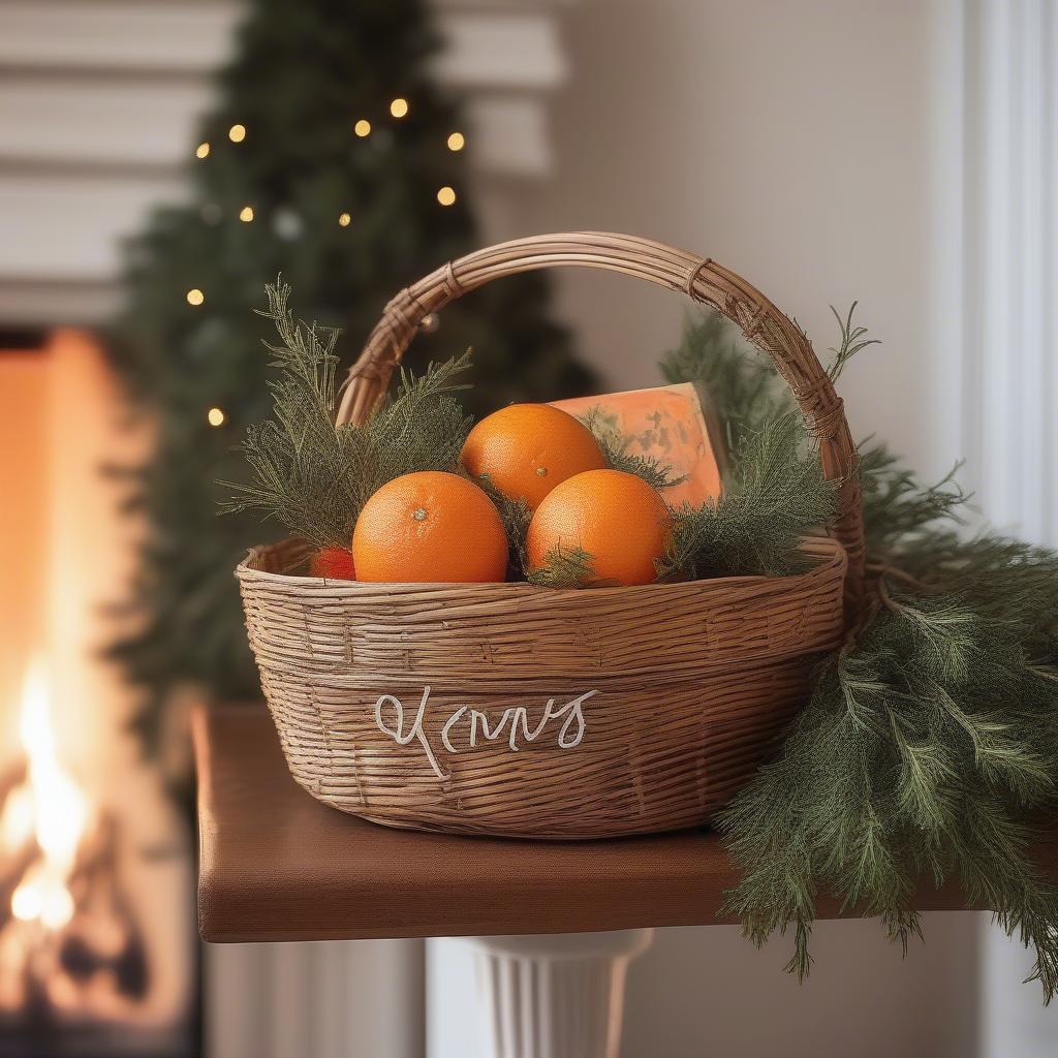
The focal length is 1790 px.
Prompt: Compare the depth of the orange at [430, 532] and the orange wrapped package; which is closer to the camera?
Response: The orange

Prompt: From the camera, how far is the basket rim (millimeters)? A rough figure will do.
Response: Around 847 millimeters

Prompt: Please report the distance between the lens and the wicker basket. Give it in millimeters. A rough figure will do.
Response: Around 854 millimeters

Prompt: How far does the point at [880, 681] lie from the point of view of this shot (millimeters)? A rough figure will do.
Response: Around 919 millimeters

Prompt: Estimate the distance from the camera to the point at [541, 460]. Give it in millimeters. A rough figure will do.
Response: Around 952 millimeters

